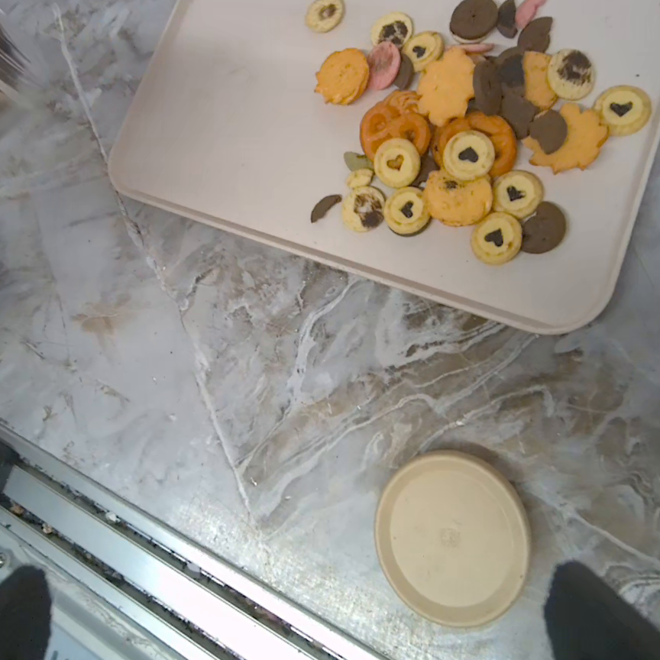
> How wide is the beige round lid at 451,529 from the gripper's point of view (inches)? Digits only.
3.2
